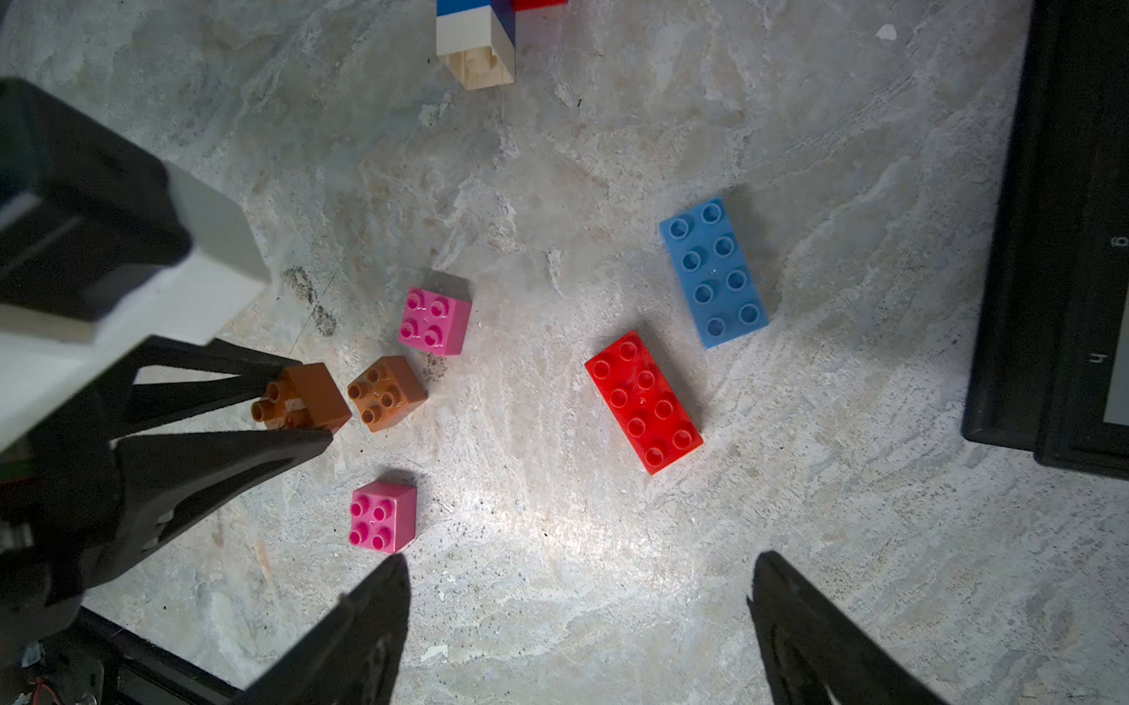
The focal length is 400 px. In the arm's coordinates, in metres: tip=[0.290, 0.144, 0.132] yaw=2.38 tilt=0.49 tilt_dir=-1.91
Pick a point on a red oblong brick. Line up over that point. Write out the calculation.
Red oblong brick: at (641, 402)
Going straight down, the gripper lands at: (627, 440)
Gap right in the image ≈ 0.008 m
Gap up in the image ≈ 0.023 m
Image right, in the arm's axes = (cos(yaw), sin(yaw)) = (cos(2.38), sin(2.38)) = (-0.724, 0.690)
Image up, in the arm's axes = (-sin(yaw), cos(yaw)) = (-0.690, -0.724)
Move = gap right × image right + gap up × image up = 0.008 × (-0.724, 0.690) + 0.023 × (-0.690, -0.724) = (-0.022, -0.011) m
Target = tip + move = (0.290, 0.144) + (-0.022, -0.011) = (0.268, 0.133) m
Length of the move = √((-0.022)² + (-0.011)²) = 0.025 m
Lined up before the move (within 0.02 m)? 0.025 ≥ 0.02, so no
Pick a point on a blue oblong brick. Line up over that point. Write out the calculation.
Blue oblong brick: at (715, 270)
Going straight down, the gripper lands at: (627, 440)
Gap right in the image ≈ 0.043 m
Gap up in the image ≈ 0.082 m
Image right, in the arm's axes = (cos(yaw), sin(yaw)) = (cos(2.38), sin(2.38)) = (-0.724, 0.690)
Image up, in the arm's axes = (-sin(yaw), cos(yaw)) = (-0.690, -0.724)
Move = gap right × image right + gap up × image up = 0.043 × (-0.724, 0.690) + 0.082 × (-0.690, -0.724) = (-0.088, -0.030) m
Target = tip + move = (0.290, 0.144) + (-0.088, -0.030) = (0.202, 0.114) m
Length of the move = √((-0.088)² + (-0.030)²) = 0.093 m
Lined up before the move (within 0.02 m)? 0.093 ≥ 0.02, so no
